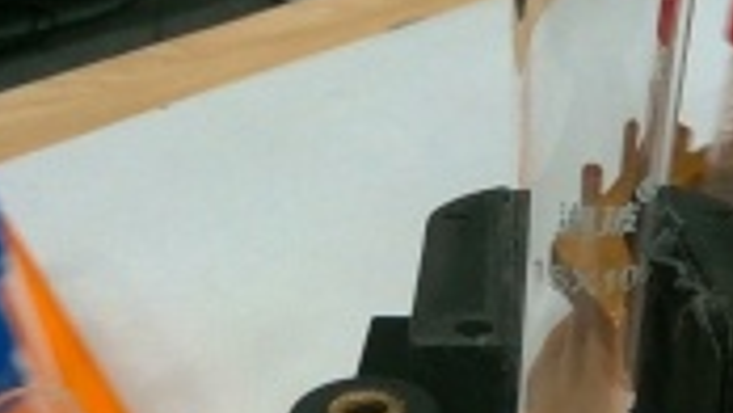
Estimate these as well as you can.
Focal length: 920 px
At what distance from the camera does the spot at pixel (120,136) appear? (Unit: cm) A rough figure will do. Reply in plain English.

39 centimeters or so.

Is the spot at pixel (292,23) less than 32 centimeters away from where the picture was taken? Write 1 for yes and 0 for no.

0

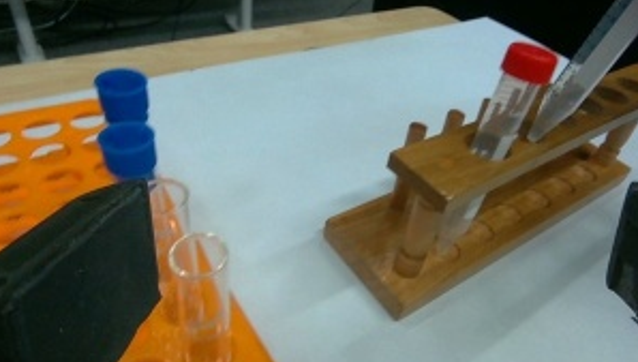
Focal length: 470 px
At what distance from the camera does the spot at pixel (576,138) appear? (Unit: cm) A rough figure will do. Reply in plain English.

23 centimeters or so.

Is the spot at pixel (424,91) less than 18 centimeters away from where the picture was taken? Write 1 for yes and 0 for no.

0

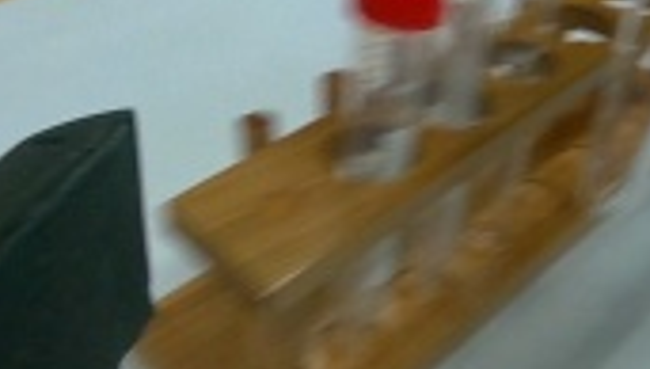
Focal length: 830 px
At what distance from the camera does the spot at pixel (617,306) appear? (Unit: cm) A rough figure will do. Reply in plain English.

27 centimeters or so.

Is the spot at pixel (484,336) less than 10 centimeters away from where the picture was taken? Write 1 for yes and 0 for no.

0

